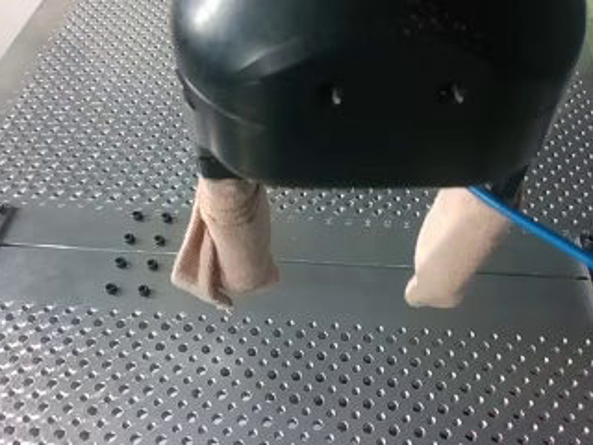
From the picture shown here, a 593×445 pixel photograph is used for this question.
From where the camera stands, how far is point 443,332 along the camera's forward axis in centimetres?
49.1

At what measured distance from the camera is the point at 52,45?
0.792m

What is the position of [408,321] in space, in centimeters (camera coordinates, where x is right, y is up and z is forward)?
(10.0, -8.9, 49.9)

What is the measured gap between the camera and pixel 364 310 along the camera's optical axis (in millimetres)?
507

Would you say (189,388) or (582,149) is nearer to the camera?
(189,388)

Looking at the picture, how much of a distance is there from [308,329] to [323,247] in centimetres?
9.3

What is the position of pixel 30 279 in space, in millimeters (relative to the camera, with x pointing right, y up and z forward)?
(-249, -53, 537)

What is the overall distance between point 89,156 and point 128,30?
0.846ft

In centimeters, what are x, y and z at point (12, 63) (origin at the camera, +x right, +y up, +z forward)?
(-37.4, 20.8, 76.4)

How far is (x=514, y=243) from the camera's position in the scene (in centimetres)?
55.4

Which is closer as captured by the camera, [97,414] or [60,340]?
[97,414]

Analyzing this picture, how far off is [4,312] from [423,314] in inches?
14.83

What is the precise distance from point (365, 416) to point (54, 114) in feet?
1.689

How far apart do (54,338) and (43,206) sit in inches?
6.43

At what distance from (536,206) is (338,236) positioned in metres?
0.213

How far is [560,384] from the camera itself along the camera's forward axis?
0.457 meters

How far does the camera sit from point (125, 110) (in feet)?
2.289

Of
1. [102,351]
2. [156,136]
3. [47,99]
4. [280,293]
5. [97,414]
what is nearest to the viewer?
[97,414]

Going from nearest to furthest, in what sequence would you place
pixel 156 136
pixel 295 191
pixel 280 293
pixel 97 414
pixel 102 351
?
pixel 97 414, pixel 102 351, pixel 280 293, pixel 295 191, pixel 156 136

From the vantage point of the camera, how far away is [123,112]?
696mm

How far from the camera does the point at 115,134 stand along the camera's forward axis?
671 mm

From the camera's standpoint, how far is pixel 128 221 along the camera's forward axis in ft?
1.906

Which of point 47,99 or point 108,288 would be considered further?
point 47,99
